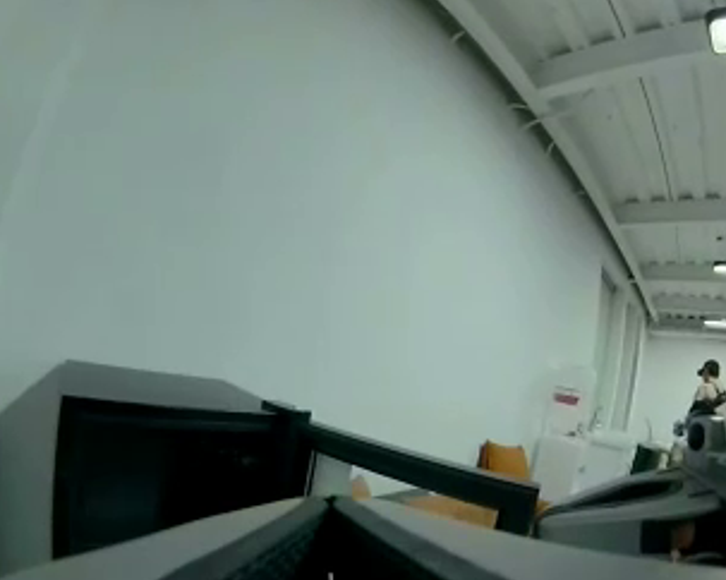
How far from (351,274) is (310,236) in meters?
0.191

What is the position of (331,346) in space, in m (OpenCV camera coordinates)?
(-0.094, 0.173, 1.095)

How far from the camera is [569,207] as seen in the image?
2653 mm

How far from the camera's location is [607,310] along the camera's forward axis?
163.35 inches

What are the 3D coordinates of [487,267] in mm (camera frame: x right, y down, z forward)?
(608, -115, 1750)

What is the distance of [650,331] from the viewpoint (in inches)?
205.24

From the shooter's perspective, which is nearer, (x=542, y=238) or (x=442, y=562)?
(x=442, y=562)

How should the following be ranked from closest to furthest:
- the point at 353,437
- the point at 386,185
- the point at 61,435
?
the point at 61,435 < the point at 353,437 < the point at 386,185

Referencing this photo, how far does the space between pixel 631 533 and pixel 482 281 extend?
1638 millimetres

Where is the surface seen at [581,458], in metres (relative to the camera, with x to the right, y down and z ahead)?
(1.459, 1.074, 2.080)

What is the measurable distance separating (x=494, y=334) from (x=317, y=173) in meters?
1.243

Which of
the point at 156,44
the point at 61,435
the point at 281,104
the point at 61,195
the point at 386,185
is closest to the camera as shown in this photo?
the point at 61,435

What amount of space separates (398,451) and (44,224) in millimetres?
799

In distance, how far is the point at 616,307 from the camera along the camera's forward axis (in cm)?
429.1

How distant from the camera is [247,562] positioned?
6.0cm

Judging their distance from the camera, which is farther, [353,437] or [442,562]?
[353,437]

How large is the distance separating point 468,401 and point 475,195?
3.177ft

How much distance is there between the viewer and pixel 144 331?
72.4 centimetres

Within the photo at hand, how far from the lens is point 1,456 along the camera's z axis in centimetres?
48.6

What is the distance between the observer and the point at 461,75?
1.640 meters

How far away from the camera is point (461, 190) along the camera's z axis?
1594 millimetres

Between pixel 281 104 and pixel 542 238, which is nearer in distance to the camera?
pixel 281 104

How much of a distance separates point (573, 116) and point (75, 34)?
8.718 ft
